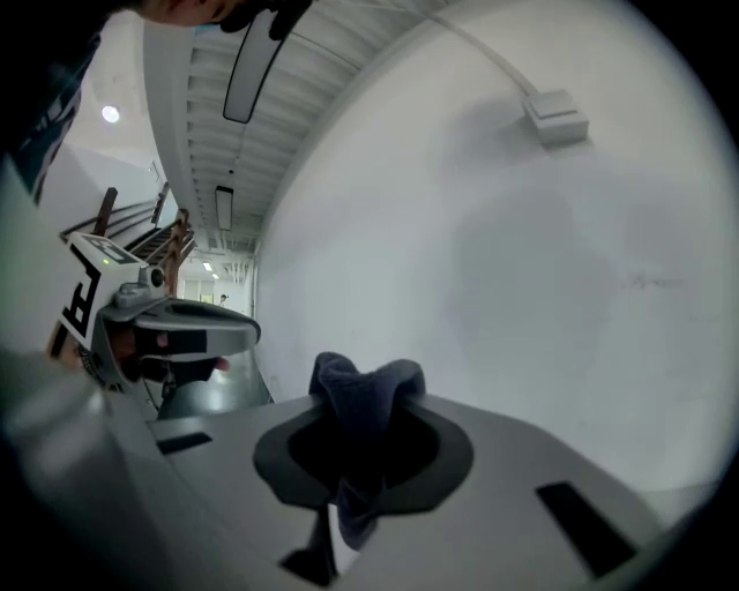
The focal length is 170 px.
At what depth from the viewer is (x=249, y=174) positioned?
1.576 m

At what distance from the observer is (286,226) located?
3.977ft

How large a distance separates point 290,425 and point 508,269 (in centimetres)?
30.4

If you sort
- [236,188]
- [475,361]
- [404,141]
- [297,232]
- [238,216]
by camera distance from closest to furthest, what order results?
[475,361] < [404,141] < [297,232] < [236,188] < [238,216]

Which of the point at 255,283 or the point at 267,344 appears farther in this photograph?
the point at 255,283

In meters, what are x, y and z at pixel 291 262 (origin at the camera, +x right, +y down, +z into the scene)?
(-0.515, -0.225, 1.040)

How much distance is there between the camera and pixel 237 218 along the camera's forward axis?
2.526 metres

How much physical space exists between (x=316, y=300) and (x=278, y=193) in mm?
1850

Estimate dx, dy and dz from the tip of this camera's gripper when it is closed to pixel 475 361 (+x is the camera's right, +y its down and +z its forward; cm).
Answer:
(17.5, 5.2, 14.6)

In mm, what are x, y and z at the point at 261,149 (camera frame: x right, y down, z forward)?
(-1110, -1487, 1251)

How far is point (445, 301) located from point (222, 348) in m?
0.319

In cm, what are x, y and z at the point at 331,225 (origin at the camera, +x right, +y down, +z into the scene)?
(-15.8, -28.3, 64.3)

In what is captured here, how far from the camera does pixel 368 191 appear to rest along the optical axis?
0.479 meters

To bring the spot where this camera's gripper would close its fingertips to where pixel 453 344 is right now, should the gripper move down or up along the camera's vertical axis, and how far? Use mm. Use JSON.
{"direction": "down", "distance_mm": 29}

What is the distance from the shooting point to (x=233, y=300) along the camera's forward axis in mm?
4065

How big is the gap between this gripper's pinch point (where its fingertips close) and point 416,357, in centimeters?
26.2

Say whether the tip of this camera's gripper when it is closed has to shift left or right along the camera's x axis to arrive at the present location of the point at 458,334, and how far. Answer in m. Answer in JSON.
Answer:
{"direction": "right", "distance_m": 0.155}

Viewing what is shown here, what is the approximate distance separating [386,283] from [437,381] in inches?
9.51

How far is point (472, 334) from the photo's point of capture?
26.0 cm

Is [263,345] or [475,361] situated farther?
[263,345]

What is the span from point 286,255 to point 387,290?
3.320 ft

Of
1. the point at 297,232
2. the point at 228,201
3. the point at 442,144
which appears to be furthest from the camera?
the point at 228,201

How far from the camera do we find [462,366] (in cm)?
26.8

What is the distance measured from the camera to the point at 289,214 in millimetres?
1211

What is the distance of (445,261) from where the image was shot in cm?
30.3

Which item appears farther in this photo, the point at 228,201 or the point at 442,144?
the point at 228,201

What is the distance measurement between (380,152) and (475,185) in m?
0.347
